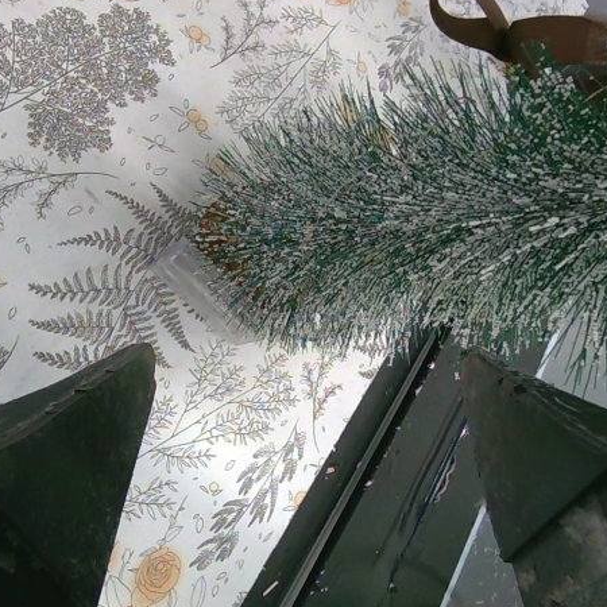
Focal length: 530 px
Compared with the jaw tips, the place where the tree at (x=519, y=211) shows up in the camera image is higher.
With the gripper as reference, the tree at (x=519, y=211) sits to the right.
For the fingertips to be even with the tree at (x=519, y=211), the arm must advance 1.7 inches.
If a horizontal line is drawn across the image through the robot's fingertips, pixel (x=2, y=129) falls above it.
